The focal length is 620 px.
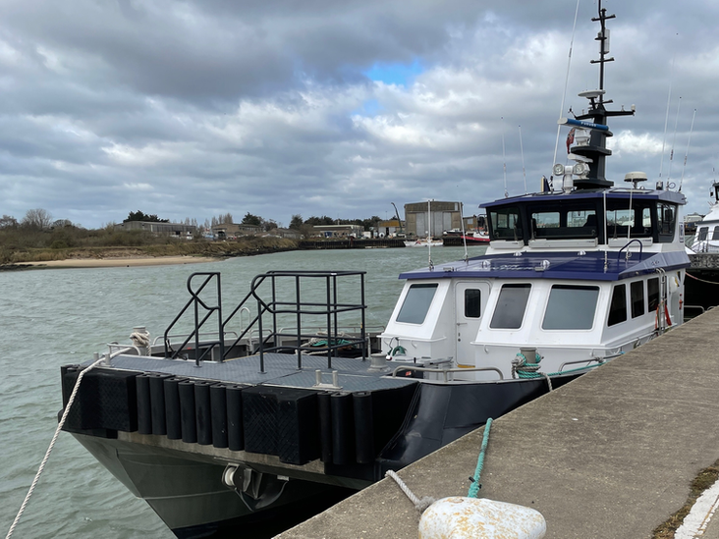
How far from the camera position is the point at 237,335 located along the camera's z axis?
1095 cm

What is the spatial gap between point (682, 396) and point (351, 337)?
4520mm

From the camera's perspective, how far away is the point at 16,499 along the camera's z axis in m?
9.87

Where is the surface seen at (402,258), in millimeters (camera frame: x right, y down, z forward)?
(5495, -1371, 78121)

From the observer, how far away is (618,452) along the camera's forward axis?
4240mm

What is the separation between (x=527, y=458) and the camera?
13.9 ft

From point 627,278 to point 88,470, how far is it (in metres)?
9.37

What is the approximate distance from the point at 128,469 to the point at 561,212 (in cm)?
747

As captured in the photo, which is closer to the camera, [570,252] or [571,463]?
[571,463]

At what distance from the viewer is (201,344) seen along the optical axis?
384 inches

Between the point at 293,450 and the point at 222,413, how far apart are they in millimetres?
856

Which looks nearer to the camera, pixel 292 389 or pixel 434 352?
pixel 292 389

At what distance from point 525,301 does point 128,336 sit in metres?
18.0

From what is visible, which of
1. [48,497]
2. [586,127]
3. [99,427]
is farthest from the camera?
[586,127]

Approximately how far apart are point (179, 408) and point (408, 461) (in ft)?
7.69

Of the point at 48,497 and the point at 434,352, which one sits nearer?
the point at 434,352

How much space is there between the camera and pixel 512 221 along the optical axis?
35.1ft

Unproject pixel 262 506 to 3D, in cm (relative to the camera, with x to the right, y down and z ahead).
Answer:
(-105, 259, 683)

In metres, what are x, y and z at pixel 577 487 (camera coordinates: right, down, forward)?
(1.34, 1.34, 3.69)

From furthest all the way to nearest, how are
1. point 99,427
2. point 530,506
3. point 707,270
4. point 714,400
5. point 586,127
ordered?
point 707,270
point 586,127
point 99,427
point 714,400
point 530,506

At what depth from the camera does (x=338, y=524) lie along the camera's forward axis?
3474mm

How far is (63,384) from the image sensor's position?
716 cm

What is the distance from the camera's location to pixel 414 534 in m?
3.25
